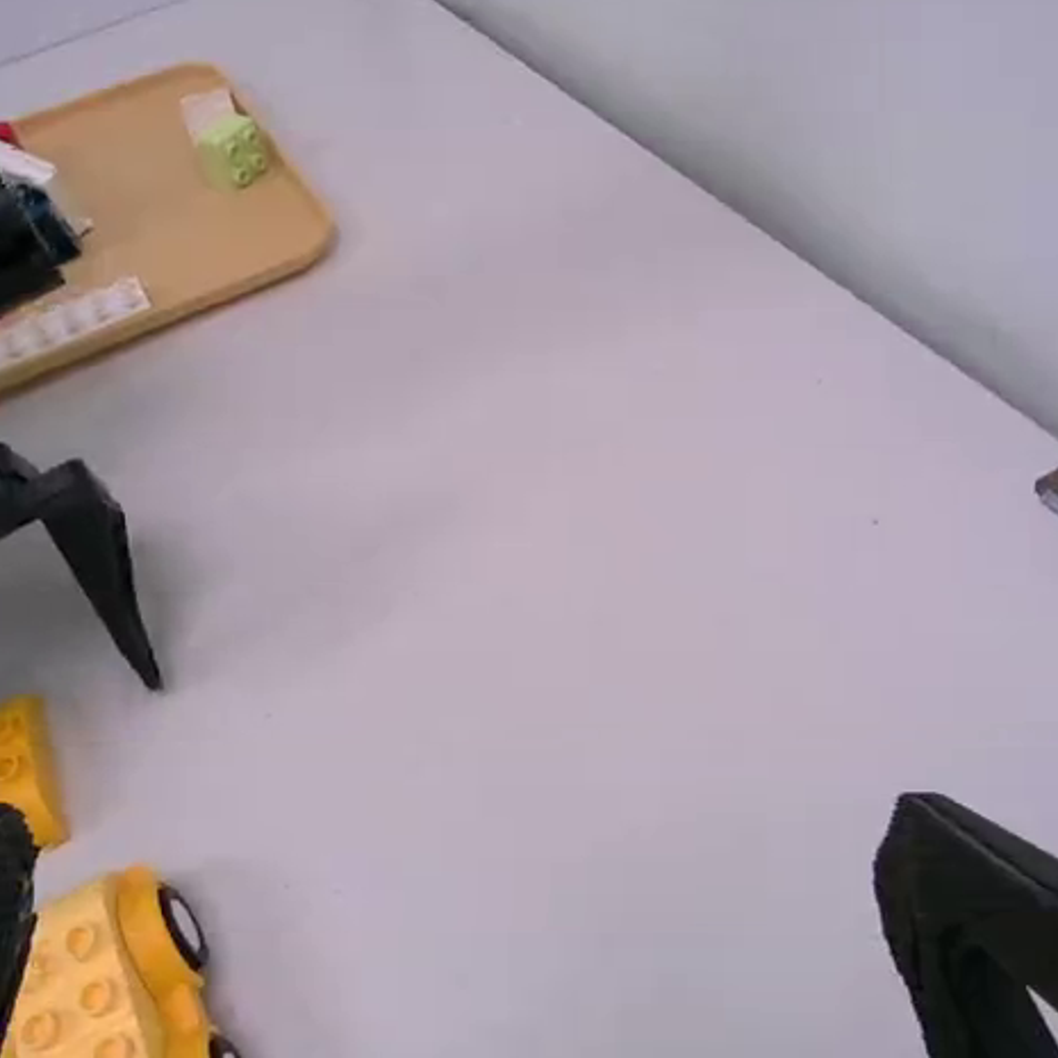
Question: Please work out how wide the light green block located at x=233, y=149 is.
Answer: 4.0 centimetres

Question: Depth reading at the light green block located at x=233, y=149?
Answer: 52.4 centimetres

